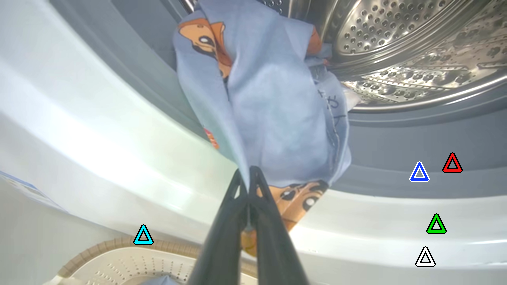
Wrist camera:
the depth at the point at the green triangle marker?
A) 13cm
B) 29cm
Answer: A
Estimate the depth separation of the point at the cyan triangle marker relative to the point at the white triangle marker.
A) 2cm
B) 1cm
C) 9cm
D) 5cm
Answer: D
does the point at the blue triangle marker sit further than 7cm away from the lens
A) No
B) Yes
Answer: B
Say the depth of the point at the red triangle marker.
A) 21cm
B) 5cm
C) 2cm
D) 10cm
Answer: D
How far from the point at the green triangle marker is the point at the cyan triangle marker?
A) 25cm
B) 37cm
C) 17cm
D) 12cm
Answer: A
